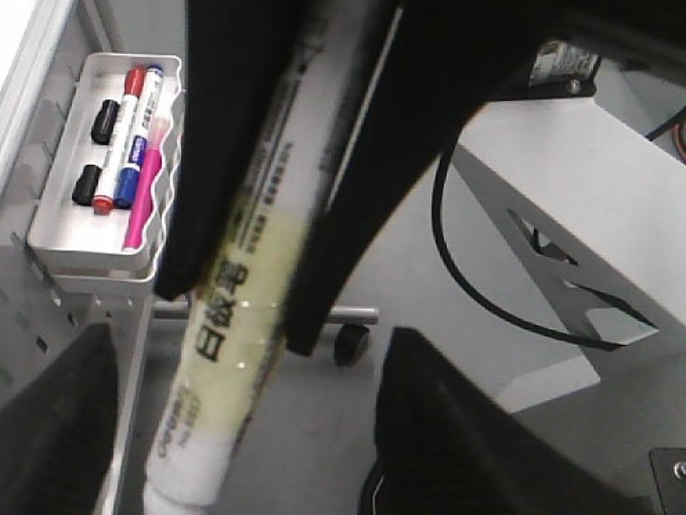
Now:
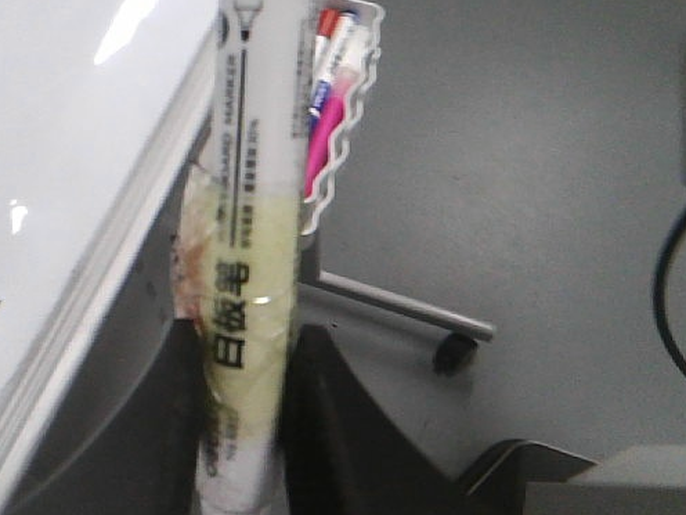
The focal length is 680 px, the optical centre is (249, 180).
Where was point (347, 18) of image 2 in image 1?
[153, 73]
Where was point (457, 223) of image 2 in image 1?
hidden
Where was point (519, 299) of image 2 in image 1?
[395, 278]
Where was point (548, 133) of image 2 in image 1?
hidden
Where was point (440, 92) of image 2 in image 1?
hidden
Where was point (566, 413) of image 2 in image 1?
[457, 370]
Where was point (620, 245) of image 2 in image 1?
[468, 207]
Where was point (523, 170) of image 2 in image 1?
hidden
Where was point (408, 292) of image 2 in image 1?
hidden
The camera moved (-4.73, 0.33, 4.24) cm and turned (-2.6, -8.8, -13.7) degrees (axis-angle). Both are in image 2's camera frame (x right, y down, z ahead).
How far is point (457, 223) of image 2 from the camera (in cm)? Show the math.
Same point in image 1: hidden, so can't triangulate
Depth by eye ≈ 125.9 cm
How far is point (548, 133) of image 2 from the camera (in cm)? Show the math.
Same point in image 1: hidden, so can't triangulate
Depth by eye ≈ 136.0 cm
